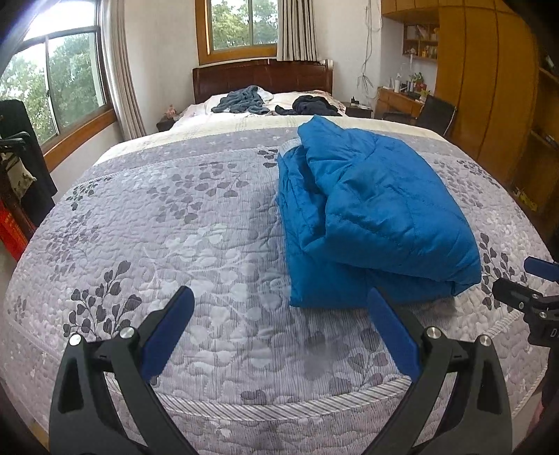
Quick one: depth of point (367, 329), in cm? Digits only. 18
camera to point (297, 190) distance pls
(in cm) Digits only. 20
whether point (282, 383) is farther from the viewer than point (262, 98) no
Point (274, 180) is it farther from camera than point (234, 243)? yes
From this vantage point, how far off is point (369, 191), in cm? Digits only. 15
Quick check: how far is point (262, 98) from point (369, 191), in cm? Digits only. 245
distance point (367, 329) and point (282, 383)
(in cm) Digits only. 10
